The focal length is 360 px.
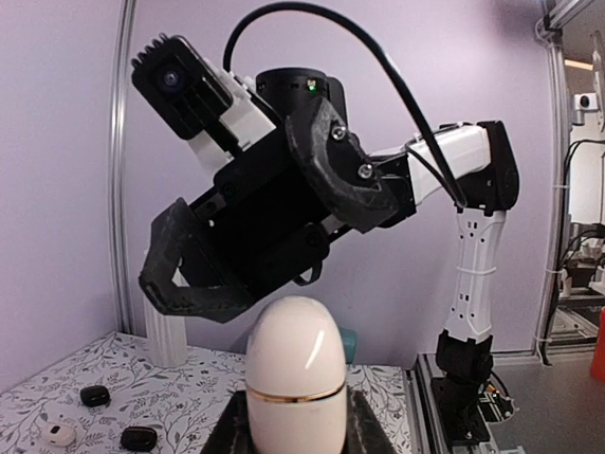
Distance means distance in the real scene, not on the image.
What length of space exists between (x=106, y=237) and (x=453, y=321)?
78.9 cm

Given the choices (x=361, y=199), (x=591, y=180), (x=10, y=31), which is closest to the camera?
(x=361, y=199)

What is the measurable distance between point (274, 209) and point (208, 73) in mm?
78

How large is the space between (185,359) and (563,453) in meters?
0.712

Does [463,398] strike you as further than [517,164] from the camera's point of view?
No

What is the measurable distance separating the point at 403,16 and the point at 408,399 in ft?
2.512

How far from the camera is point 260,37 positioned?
2.384 ft

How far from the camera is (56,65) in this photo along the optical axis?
0.582m

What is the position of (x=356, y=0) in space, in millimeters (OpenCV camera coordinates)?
(121, -495, 680)

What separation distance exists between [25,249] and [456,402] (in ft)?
2.684

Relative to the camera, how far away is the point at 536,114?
0.638 metres

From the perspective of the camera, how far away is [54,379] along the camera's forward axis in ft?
1.811

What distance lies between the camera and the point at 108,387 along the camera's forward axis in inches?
22.16

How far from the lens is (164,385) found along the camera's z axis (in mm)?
597

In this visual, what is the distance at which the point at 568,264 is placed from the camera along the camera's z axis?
63.9cm

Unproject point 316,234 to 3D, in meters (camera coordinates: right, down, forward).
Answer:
(0.007, 0.004, 0.181)

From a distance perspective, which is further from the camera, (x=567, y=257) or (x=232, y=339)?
(x=232, y=339)

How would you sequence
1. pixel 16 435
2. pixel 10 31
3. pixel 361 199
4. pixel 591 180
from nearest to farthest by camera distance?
1. pixel 361 199
2. pixel 16 435
3. pixel 10 31
4. pixel 591 180

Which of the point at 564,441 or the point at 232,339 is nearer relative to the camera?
the point at 564,441

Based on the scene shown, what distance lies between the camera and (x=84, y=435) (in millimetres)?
416

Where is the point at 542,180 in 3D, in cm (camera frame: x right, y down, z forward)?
(51.3, -9.8, 65.3)

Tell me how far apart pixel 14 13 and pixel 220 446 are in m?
0.781

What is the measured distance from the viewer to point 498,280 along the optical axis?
0.697 m
